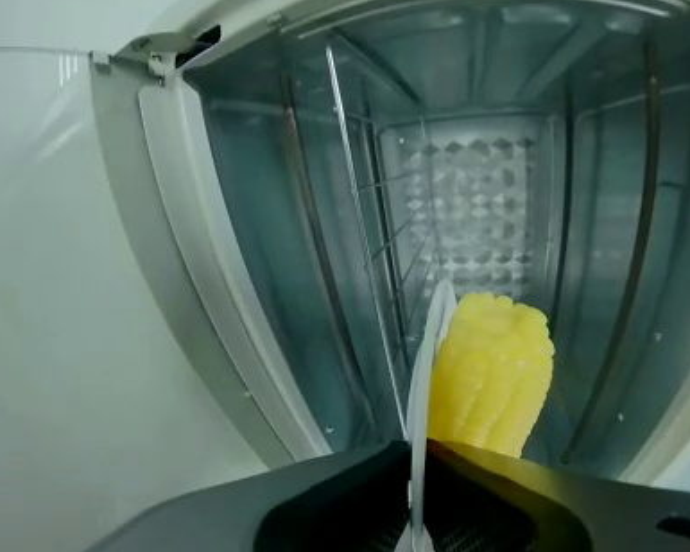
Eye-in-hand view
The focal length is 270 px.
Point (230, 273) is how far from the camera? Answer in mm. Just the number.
153
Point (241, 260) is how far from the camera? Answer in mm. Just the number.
157
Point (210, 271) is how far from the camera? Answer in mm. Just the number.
152
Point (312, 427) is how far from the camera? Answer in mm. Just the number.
198
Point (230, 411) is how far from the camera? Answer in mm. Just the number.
166
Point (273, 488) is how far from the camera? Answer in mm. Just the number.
63
